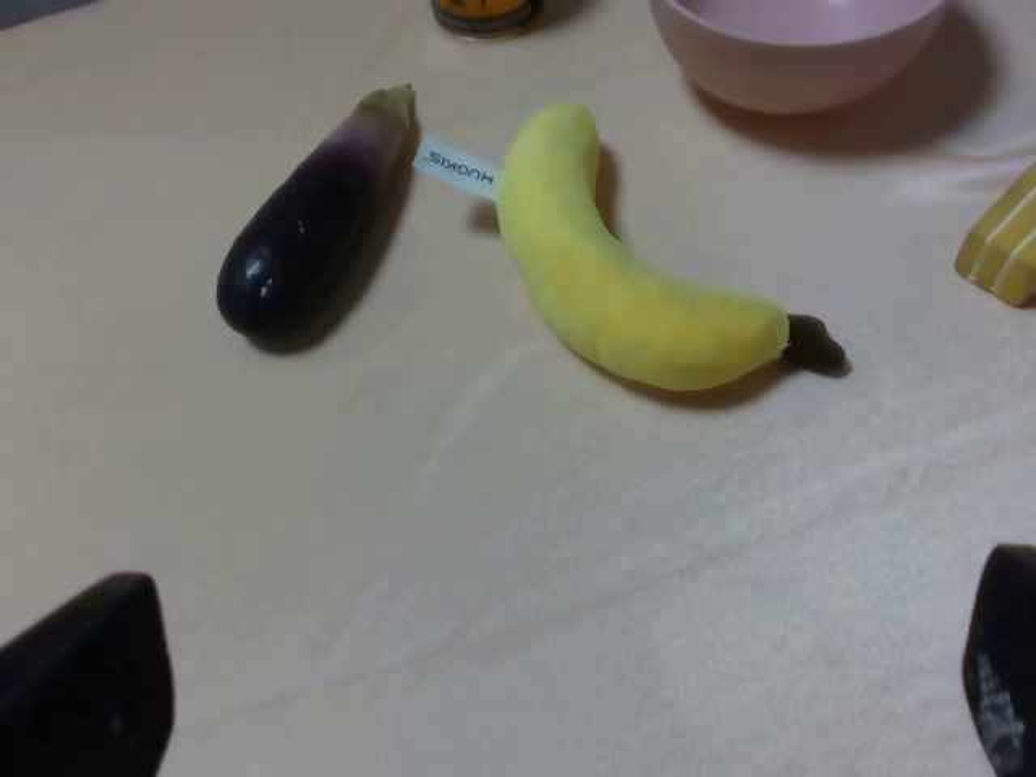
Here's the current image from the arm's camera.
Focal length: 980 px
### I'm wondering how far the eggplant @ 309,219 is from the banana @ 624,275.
145 millimetres

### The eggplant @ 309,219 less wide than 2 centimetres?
no

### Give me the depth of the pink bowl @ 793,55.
426 millimetres

